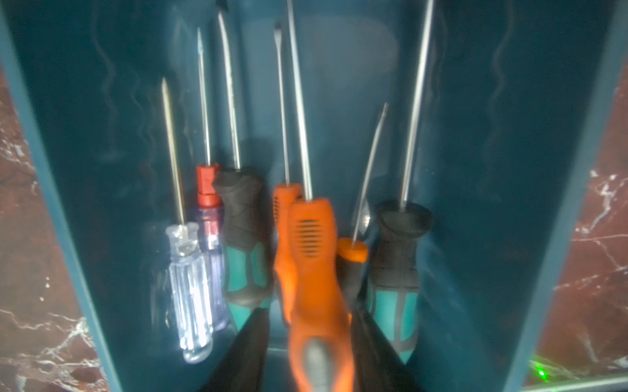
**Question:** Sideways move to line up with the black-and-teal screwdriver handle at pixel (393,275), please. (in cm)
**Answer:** Right by 4.5 cm.

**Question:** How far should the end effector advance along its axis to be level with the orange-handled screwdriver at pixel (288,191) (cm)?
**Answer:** 4.2 cm.

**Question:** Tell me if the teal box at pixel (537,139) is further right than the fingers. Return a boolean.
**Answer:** True

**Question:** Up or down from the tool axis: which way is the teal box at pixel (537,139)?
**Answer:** Up.

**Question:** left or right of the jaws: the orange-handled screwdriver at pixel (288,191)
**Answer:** Left.

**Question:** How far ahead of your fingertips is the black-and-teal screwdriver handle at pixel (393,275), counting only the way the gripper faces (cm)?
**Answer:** 2.5 cm.

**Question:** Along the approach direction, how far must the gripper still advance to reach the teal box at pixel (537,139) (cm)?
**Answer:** 1.2 cm.

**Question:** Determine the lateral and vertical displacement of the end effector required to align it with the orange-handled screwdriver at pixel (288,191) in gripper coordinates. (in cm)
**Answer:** Left by 1.2 cm and up by 3.7 cm.

